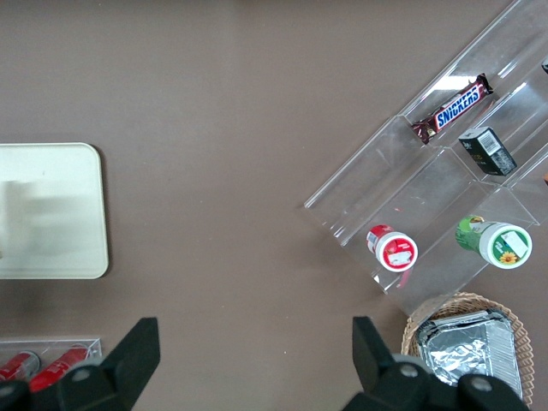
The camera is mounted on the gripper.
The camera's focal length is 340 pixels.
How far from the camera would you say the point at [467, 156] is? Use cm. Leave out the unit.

57.9

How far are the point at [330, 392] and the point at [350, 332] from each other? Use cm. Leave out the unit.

11.7

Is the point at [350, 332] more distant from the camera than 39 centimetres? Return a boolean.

true

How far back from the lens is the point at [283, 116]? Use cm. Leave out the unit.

58.9

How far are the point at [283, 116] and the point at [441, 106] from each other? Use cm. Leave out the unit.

25.3

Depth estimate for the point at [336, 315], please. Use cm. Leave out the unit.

63.4

